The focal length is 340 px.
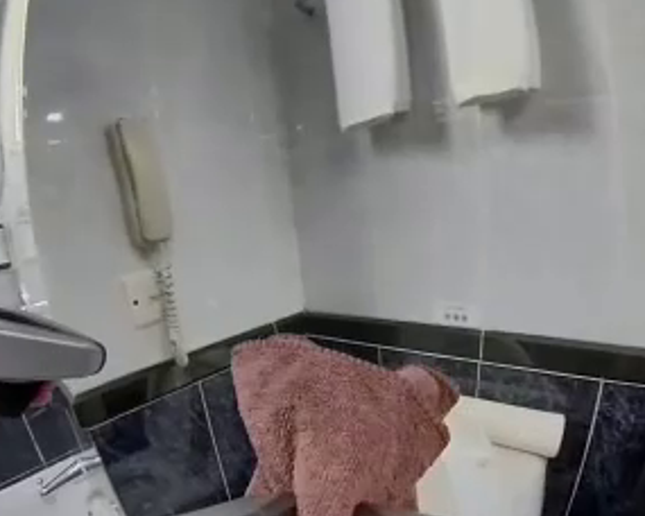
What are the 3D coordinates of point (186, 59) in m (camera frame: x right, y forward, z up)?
(-0.269, 0.643, 0.408)

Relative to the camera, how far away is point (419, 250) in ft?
2.21

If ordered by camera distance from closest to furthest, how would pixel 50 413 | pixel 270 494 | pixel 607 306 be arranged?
pixel 270 494 → pixel 607 306 → pixel 50 413

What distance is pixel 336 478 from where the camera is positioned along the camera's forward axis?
0.293ft

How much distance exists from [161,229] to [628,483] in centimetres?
97.7

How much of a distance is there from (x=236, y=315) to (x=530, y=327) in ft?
1.95

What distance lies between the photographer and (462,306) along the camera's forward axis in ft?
2.07

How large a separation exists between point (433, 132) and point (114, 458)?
836 millimetres

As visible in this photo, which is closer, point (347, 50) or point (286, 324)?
point (347, 50)

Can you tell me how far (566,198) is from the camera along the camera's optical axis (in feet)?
1.64

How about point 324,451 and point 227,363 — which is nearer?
point 324,451

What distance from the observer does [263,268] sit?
0.80 metres

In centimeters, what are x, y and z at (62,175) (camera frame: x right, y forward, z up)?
(-40.3, 46.8, 14.4)

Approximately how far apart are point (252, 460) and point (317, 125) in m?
0.82

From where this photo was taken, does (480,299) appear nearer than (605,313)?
No

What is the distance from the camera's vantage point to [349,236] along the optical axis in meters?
0.78

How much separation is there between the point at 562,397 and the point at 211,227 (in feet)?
2.49

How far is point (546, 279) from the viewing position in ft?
1.74

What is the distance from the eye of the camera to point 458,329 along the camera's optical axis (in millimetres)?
637

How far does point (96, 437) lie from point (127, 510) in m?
0.17

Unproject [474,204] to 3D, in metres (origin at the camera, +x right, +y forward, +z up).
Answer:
(0.274, 0.599, 0.103)

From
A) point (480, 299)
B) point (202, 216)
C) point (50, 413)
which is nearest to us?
point (480, 299)

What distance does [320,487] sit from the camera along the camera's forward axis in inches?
3.47
